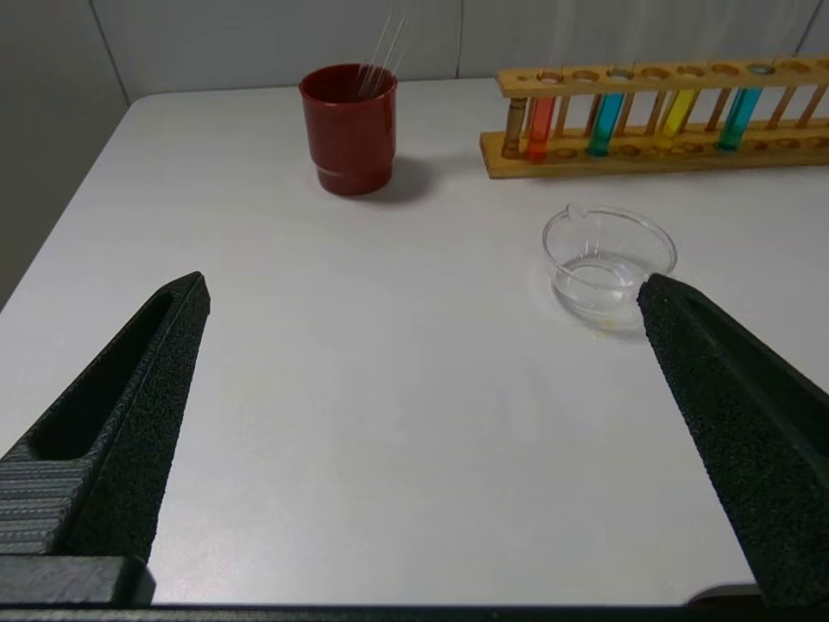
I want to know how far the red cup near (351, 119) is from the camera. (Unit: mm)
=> The red cup near (351, 119) sits about 444 millimetres away.
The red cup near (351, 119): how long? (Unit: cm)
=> 11 centimetres, roughly.
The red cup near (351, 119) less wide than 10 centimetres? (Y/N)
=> Y.
